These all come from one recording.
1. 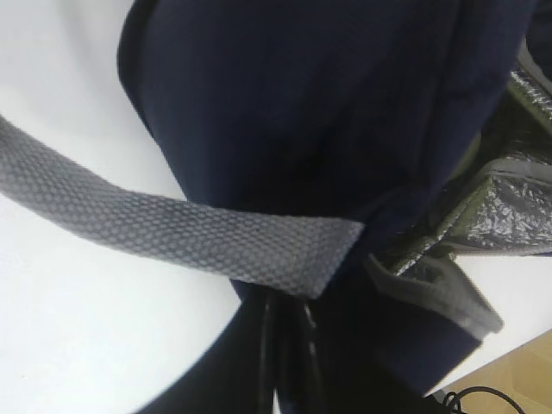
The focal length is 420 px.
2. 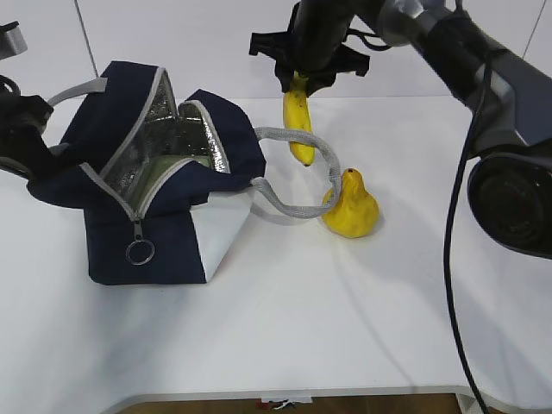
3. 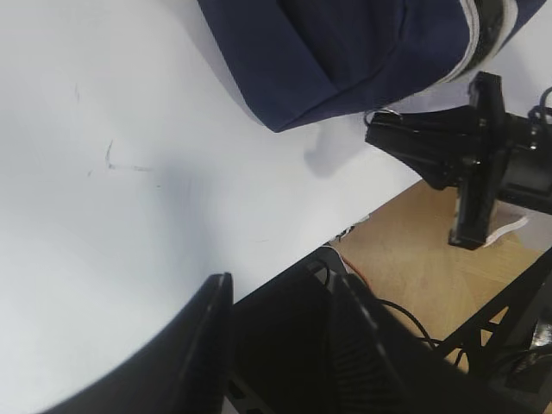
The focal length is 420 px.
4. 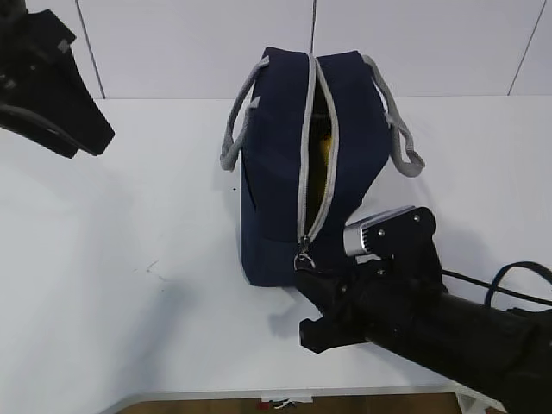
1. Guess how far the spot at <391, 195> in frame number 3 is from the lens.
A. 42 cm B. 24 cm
A.
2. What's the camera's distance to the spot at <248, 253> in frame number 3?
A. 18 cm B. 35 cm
B.
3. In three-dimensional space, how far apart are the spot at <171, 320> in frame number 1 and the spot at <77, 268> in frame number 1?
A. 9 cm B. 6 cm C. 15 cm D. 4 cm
B.
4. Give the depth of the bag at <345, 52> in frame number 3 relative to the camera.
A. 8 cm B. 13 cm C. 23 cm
C.
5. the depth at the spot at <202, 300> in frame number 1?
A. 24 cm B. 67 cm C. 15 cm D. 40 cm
A.
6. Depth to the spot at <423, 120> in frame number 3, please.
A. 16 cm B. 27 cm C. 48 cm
B.
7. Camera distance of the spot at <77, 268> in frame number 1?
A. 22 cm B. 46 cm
A.
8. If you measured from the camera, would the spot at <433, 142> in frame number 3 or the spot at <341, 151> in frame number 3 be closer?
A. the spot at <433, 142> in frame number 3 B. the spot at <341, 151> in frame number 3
A.
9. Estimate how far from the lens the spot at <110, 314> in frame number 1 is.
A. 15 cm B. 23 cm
B.
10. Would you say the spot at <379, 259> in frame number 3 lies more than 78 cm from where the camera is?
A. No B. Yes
B.
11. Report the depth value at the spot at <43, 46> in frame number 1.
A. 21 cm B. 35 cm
A.
